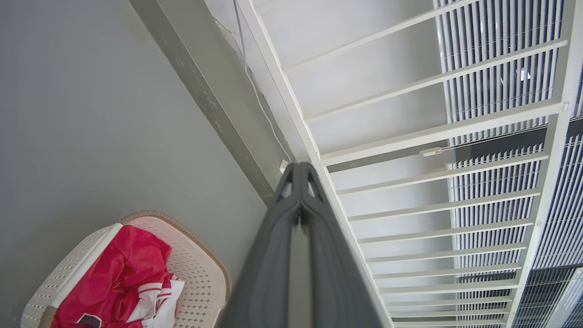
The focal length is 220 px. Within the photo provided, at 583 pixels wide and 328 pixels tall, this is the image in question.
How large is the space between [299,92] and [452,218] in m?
0.958

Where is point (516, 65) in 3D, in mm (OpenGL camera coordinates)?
(728, 295, -682)

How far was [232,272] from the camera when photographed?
0.668 m

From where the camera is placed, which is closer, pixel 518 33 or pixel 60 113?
pixel 60 113

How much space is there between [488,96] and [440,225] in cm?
68.4

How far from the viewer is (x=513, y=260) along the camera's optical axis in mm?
1108

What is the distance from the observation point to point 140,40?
1.867 feet

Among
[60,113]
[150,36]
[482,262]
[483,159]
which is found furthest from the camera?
[482,262]

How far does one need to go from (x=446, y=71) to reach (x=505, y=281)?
124.9 centimetres

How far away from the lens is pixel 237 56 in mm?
872

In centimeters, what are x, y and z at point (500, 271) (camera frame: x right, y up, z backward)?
(114.4, -62.8, -115.4)

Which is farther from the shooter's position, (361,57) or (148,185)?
(361,57)

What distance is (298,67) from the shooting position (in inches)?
28.40

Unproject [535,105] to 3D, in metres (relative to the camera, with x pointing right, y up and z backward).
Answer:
(0.794, 0.165, -0.682)

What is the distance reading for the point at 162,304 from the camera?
0.395 m

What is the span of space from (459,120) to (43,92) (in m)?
1.160

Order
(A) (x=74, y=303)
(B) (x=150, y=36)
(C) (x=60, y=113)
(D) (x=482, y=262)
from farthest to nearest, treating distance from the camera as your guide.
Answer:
(D) (x=482, y=262) → (B) (x=150, y=36) → (C) (x=60, y=113) → (A) (x=74, y=303)

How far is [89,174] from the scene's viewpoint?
15.84 inches

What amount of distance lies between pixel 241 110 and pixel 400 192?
85.3 centimetres

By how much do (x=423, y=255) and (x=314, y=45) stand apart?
47.46 inches

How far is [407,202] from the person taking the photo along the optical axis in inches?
44.58

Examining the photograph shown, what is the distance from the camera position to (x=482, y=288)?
1.195 m

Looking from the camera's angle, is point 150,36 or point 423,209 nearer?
point 150,36
